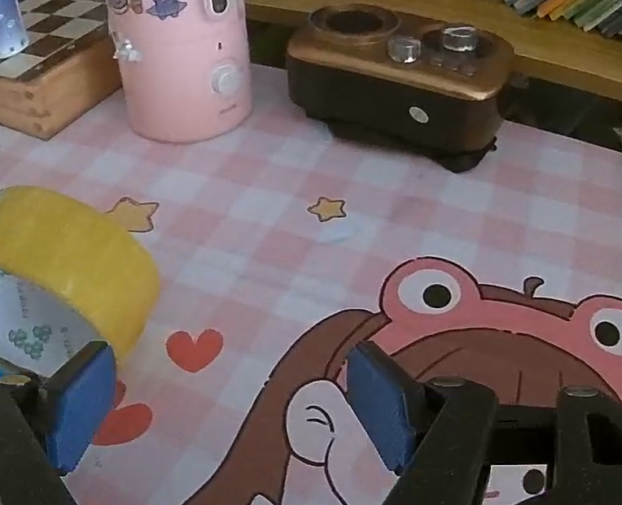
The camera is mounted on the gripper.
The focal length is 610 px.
<question>what is distance of the spot at pixel (538, 192) to the camera
Tell me briefly.</question>
<answer>33.2 cm or so.</answer>
<question>How far is it from the spot at pixel (538, 192) over to the spot at pixel (159, 28)? Tell me briefly.</question>
<answer>Roughly 23.4 cm.</answer>
<question>Is the spot at pixel (24, 324) further away from the camera than the spot at pixel (159, 28)? (Y/N)</question>
<answer>N</answer>
<question>What's the depth of the spot at pixel (332, 45) in this frame? Tell me briefly.</question>
<answer>Its depth is about 34.4 cm.</answer>
